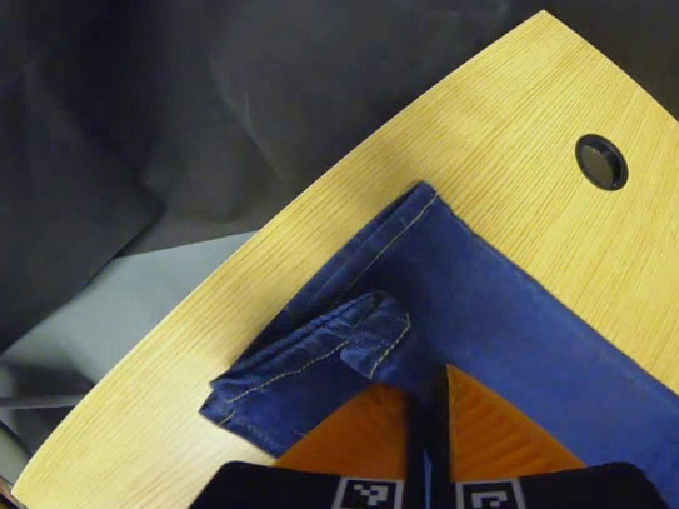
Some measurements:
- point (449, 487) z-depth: 7.5 cm
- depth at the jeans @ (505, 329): 24.6 cm
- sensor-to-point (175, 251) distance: 92.6 cm
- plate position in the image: Not in frame
